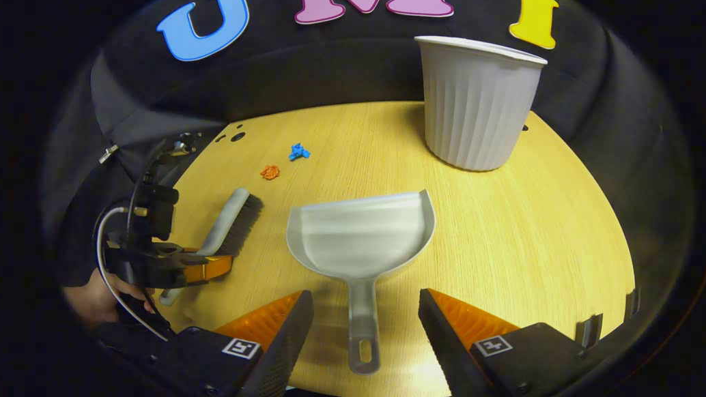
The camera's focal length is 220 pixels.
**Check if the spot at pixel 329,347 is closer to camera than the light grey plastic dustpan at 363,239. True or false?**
true

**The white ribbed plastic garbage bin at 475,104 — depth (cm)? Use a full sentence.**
In this image, the depth of the white ribbed plastic garbage bin at 475,104 is roughly 24.4 cm.

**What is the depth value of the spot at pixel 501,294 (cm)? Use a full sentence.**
In camera coordinates, the spot at pixel 501,294 has a depth of 20.6 cm.

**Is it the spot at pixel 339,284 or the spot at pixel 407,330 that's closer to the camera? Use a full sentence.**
In the depth comparison of the spot at pixel 339,284 and the spot at pixel 407,330, the closer one is the spot at pixel 407,330.

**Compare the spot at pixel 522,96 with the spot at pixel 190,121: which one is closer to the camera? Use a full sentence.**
Depth-wise, of the spot at pixel 522,96 and the spot at pixel 190,121, the nearer is the spot at pixel 522,96.

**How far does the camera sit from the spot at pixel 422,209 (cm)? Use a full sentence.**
The spot at pixel 422,209 is at a depth of 31.2 cm.

